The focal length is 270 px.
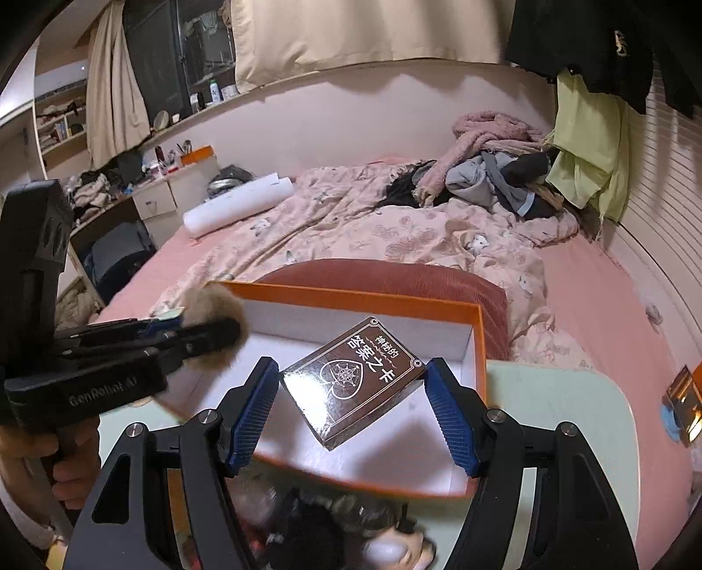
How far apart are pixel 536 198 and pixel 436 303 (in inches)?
28.00

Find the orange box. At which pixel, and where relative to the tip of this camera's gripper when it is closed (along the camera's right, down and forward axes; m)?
(478,351), offset (0.083, 0.000, 0.032)

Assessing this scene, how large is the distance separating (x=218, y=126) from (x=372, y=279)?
1462 mm

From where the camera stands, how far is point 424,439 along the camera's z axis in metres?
0.168

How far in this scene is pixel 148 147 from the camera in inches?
50.71

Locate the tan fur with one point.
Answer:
[220, 307]

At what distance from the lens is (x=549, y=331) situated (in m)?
0.387

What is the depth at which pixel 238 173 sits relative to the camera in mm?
1279

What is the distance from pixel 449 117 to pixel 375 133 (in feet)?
1.108

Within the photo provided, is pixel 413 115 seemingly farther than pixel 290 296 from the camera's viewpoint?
Yes

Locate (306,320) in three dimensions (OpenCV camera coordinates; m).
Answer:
(-0.039, 0.022, 0.233)

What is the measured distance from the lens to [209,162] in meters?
1.235

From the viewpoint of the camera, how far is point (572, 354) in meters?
0.331

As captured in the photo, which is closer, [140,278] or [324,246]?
[324,246]

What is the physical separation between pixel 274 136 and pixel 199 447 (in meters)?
1.419

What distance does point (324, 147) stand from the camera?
1149mm

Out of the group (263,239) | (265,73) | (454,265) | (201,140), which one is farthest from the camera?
(201,140)

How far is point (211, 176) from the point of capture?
4.187ft

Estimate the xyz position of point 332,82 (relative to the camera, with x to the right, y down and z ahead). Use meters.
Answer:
(-0.082, -0.947, 0.932)

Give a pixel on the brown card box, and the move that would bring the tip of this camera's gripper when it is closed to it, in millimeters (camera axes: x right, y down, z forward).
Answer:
(356, 382), offset (1, 4, -9)
